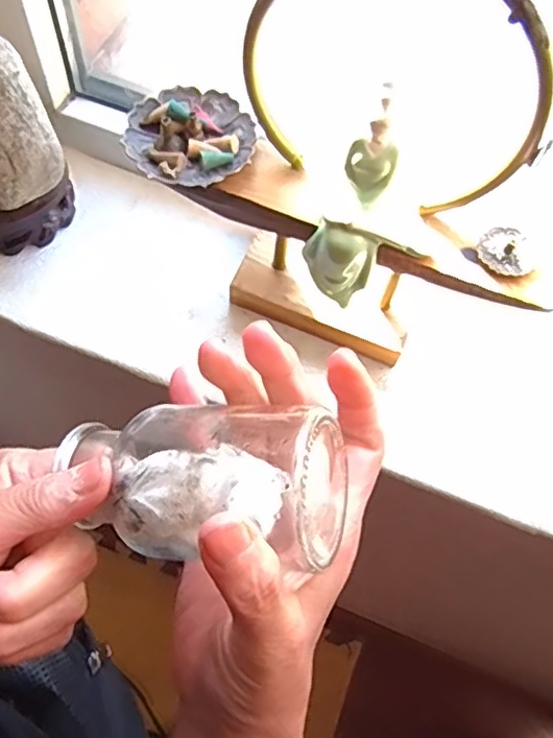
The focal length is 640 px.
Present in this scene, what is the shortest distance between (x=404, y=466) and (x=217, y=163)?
243 millimetres

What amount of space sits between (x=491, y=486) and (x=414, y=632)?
1.137 m

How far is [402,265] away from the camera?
38.7 cm

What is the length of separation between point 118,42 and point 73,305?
26.7 centimetres

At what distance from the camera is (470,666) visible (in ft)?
4.534

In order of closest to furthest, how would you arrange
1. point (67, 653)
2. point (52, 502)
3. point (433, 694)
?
point (52, 502) < point (67, 653) < point (433, 694)

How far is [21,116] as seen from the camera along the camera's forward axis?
1.287 feet

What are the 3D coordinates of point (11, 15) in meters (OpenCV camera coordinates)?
(-0.185, -0.248, 0.435)

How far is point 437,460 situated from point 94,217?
334 millimetres

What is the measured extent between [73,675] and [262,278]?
29.6cm

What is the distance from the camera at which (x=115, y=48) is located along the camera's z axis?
60.7cm

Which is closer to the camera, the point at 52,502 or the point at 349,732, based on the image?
the point at 52,502

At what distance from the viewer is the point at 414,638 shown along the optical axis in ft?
4.788

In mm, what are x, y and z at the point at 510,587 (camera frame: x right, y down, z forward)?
(488, 453, 1370)

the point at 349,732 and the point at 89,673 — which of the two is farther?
the point at 349,732

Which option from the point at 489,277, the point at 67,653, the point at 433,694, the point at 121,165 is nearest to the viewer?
the point at 489,277

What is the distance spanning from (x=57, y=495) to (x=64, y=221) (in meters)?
0.331

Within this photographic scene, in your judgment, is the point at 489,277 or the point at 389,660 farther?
the point at 389,660

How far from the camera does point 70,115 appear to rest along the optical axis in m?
0.509

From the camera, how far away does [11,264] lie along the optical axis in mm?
486

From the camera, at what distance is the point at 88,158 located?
527 millimetres

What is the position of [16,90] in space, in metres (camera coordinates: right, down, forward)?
(-0.161, -0.173, 0.386)

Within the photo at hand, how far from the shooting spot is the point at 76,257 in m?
0.540
